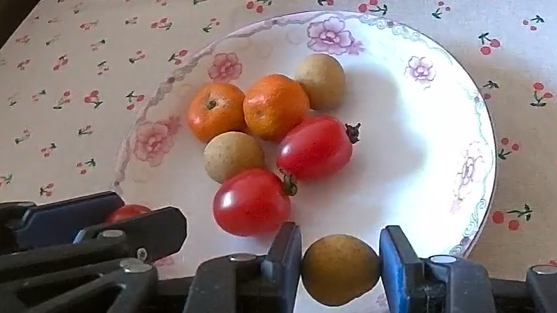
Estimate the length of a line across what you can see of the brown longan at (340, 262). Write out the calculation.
Physical span ≈ 1.9 cm
Edge pixels: (340, 234), (340, 305)
Span in the image = 305 - 234 = 71 px
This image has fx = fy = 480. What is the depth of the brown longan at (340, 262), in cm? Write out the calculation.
Distance = focal length × physical span / span in the image = 480 × 1.9 / 71 = 12.8 cm
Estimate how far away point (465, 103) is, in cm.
21.4
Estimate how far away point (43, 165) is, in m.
0.274
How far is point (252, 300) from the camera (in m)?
0.092
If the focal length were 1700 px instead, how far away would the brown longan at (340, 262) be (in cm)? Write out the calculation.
Distance = focal length × physical span / span in the image = 1700 × 1.9 / 71 = 45.5 cm
